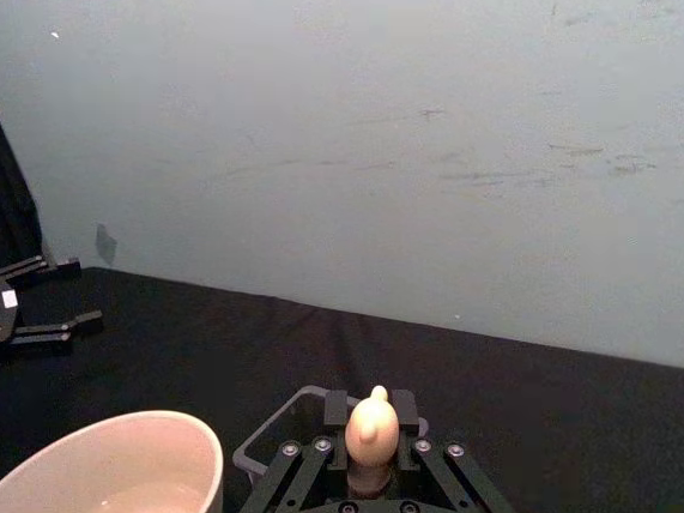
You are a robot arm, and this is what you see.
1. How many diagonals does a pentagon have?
A pentagon has five diagonals.
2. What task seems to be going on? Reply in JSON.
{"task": "moving a small pale object with a robot gripper"}
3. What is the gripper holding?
It is holding a small, pale, rounded object with a little nub on top.
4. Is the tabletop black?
Yes, the tabletop is covered in black.
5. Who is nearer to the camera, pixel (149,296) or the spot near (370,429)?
the spot near (370,429)
